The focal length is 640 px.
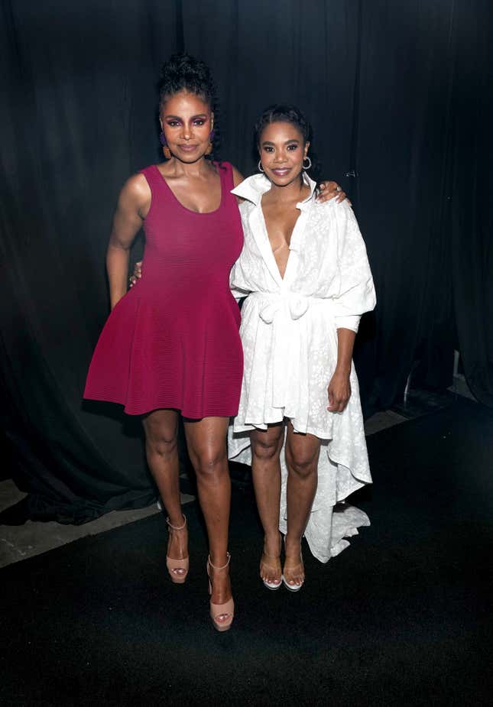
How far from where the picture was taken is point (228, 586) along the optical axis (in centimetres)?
220

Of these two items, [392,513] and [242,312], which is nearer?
[242,312]

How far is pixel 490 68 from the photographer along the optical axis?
11.6 ft

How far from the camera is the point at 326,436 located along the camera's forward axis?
2117 millimetres

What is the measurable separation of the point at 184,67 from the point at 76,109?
67 centimetres

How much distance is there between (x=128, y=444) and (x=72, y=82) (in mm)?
1521

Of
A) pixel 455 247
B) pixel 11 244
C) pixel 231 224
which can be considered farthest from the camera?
pixel 455 247

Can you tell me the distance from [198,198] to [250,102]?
0.94 metres

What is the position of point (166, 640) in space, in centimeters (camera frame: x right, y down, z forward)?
(-26, 95, 210)

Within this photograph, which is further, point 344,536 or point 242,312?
point 344,536

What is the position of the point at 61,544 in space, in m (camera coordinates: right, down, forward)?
(-0.75, 0.78, 2.60)

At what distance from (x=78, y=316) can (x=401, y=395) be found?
2.10 meters

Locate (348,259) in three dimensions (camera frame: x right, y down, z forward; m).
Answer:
(0.32, -0.30, 2.02)

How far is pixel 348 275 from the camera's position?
202cm

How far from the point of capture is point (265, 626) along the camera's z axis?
2.16 metres

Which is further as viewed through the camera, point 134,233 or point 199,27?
point 199,27

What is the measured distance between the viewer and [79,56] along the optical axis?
7.61 ft

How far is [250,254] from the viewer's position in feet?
6.73

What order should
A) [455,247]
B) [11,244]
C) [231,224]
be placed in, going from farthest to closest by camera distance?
1. [455,247]
2. [11,244]
3. [231,224]

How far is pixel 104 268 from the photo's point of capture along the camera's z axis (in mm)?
2625

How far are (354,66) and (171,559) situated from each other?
7.89 ft

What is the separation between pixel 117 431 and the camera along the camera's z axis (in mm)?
2863

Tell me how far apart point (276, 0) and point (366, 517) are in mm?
2212
